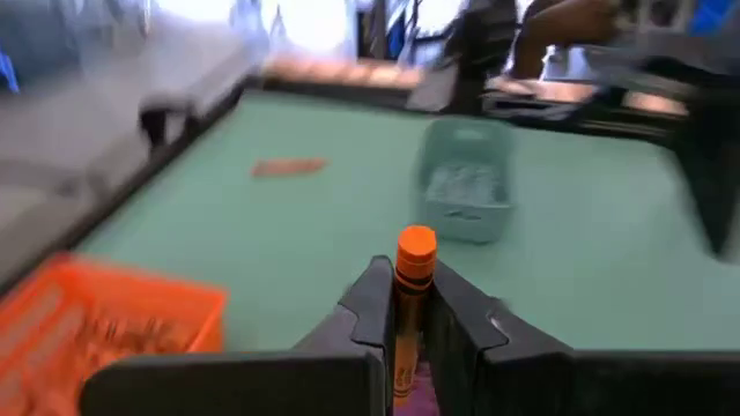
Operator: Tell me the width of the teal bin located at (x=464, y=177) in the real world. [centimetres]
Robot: roughly 11.3cm
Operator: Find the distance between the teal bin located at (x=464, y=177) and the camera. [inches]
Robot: roughly 18.3in
